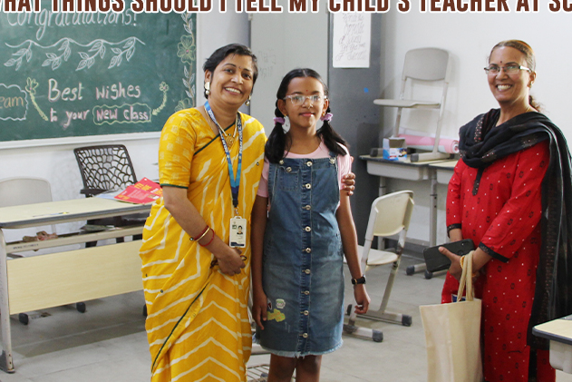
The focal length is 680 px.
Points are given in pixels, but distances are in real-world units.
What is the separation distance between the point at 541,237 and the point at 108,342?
8.20 ft

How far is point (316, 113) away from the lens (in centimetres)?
220

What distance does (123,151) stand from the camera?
541cm

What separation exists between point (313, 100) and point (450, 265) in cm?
74

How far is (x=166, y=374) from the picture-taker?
226cm

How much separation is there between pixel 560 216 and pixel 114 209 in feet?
8.04

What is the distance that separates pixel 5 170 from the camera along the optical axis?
4.92 m

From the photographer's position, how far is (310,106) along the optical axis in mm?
2170

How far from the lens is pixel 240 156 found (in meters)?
2.21

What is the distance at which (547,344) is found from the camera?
2.14m

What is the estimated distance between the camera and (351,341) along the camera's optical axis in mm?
3785

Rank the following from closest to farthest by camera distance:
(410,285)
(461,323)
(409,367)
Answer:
(461,323)
(409,367)
(410,285)

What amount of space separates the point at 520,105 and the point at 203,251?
1154 mm

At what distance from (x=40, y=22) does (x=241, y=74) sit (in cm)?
337

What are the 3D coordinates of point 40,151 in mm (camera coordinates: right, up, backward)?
(-1815, 289, -5101)

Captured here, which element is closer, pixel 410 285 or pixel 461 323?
pixel 461 323

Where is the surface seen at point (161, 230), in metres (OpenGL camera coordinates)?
(-0.40, -0.13, -2.23)

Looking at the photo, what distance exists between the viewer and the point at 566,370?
5.86ft

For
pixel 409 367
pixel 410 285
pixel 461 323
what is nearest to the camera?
pixel 461 323

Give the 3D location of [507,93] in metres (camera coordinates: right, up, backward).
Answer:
(0.72, 0.32, -2.21)

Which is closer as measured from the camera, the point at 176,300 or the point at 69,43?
the point at 176,300

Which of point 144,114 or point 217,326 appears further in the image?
point 144,114

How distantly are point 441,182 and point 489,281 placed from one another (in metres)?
3.20
